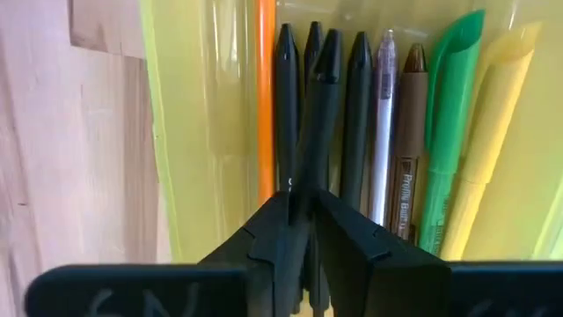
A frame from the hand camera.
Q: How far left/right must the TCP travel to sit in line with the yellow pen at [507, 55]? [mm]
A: To be in line with the yellow pen at [507, 55], the fingertips should slide 77 mm to the right.
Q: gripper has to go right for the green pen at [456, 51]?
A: yes
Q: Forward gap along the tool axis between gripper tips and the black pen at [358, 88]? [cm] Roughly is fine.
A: Ignoring sideways offset, the black pen at [358, 88] is ahead of the fingertips along the gripper's pointing direction by 2 cm.
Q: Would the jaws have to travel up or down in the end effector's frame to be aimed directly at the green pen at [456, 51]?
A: In the gripper's own frame, pointing straight at the green pen at [456, 51] requires the gripper to move up.
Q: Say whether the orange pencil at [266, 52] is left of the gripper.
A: yes
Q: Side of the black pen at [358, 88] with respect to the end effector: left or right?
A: To line up with the black pen at [358, 88], the gripper must shift right.
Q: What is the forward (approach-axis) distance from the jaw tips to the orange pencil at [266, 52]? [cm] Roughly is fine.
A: To be level with the orange pencil at [266, 52], the gripper must still advance 3 cm.
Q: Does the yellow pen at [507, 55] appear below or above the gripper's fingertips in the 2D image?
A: In the 2D image, the yellow pen at [507, 55] is above the gripper's fingertips.
